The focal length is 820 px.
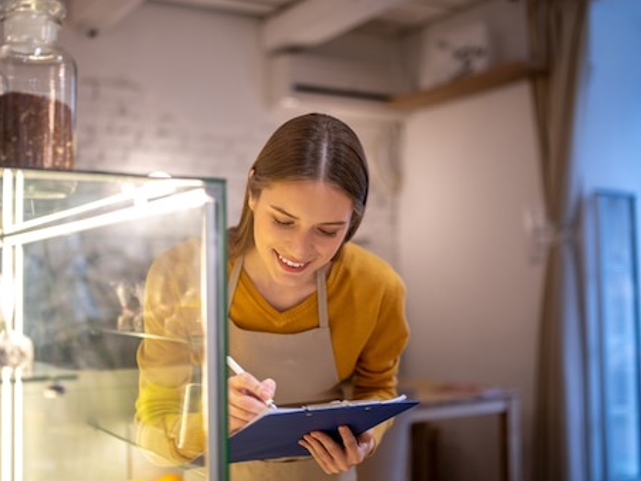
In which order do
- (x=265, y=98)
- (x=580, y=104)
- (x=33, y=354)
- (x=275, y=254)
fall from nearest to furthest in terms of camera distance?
(x=33, y=354) < (x=275, y=254) < (x=580, y=104) < (x=265, y=98)

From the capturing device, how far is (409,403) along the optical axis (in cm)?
124

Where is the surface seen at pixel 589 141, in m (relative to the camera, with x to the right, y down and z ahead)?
(1.32, -0.49, 4.08)

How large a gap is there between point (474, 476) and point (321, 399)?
328 cm

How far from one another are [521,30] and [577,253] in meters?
1.28

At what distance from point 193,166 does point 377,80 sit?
136cm

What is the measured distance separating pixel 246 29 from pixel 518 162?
176 cm

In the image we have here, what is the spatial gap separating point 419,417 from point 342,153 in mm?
2395

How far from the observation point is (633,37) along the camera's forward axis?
4246mm

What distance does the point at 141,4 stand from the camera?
443 centimetres

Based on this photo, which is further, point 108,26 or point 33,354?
point 108,26

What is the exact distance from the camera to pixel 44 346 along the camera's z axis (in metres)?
0.93

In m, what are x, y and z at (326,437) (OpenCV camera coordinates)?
(0.01, 0.32, 1.32)

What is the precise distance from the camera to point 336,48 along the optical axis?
5084mm

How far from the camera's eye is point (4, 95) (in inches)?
40.9

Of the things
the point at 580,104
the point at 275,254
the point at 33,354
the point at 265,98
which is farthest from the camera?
the point at 265,98

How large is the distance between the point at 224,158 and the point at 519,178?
5.41 feet

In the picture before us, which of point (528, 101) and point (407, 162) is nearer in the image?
point (528, 101)

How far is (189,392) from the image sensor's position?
95cm

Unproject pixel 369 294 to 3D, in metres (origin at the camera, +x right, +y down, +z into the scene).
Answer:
(0.09, 0.10, 1.59)

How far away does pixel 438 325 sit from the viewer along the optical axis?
498 centimetres

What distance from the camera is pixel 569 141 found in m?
3.98

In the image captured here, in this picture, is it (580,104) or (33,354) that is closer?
(33,354)
